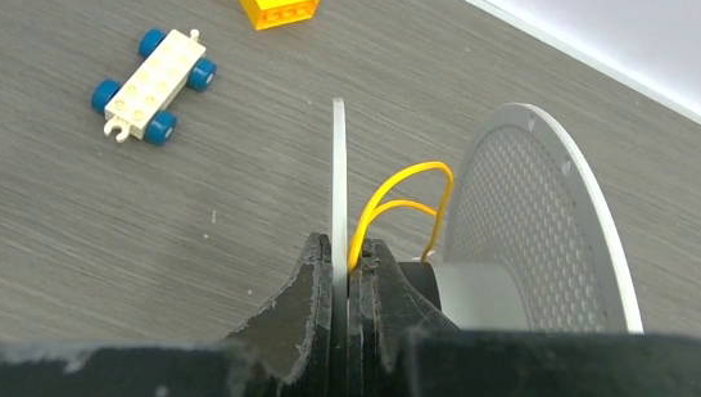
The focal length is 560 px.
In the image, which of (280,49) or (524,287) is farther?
(280,49)

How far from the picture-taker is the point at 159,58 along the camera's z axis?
17.70 inches

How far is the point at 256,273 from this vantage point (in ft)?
1.45

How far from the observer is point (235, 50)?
0.51 metres

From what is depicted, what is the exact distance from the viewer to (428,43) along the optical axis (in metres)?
0.60

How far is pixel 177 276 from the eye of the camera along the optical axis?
0.42m

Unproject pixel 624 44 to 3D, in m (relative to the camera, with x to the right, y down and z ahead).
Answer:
(0.341, -0.192, 0.675)

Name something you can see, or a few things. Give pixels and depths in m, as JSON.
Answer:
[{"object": "hub", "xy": [478, 292], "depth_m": 0.192}]

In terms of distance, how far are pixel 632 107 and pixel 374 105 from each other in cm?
35.3

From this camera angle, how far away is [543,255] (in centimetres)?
16.5

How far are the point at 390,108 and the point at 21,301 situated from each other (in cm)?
35.1

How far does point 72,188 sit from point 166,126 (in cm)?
8.3

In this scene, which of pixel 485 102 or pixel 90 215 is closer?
pixel 90 215

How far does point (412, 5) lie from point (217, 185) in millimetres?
312

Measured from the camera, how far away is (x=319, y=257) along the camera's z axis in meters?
0.13

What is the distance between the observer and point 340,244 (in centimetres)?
12.5

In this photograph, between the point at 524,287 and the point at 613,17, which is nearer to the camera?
the point at 524,287

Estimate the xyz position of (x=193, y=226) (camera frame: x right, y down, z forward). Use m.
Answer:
(-0.123, 0.022, 0.438)
